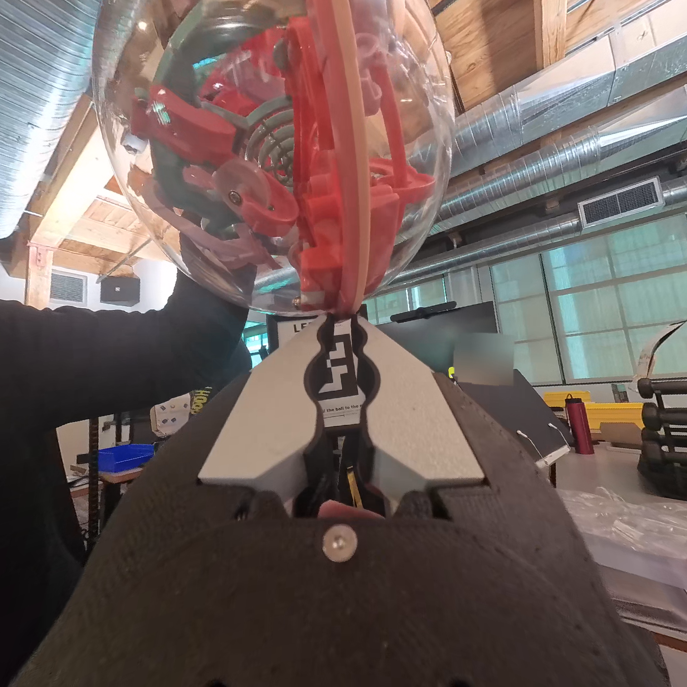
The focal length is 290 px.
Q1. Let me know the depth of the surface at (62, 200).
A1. 256 centimetres

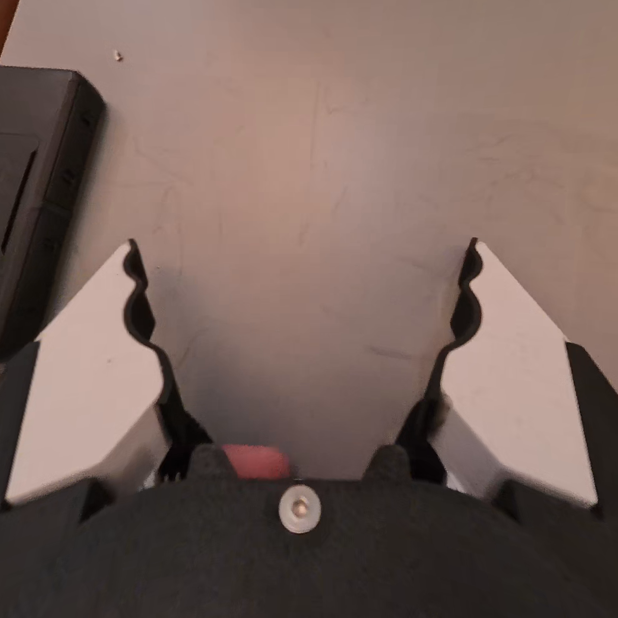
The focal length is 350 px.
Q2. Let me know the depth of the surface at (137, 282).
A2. 10 centimetres

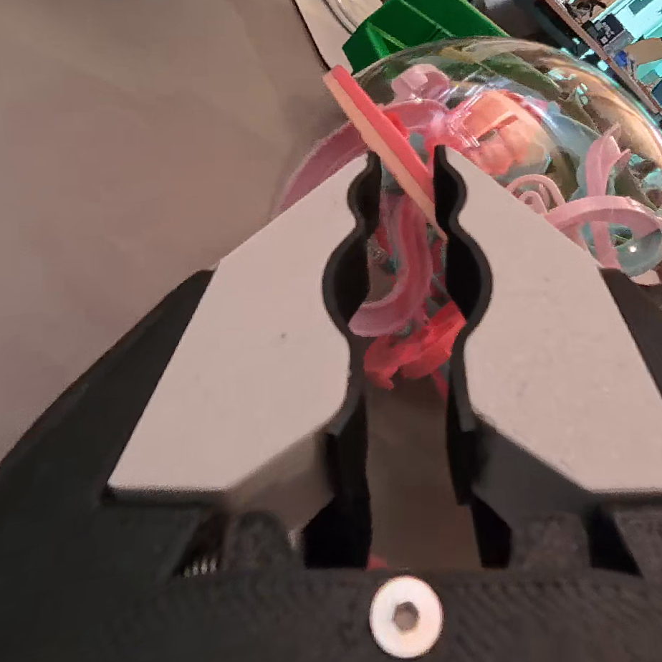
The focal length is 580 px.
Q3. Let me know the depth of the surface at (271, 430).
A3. 7 centimetres

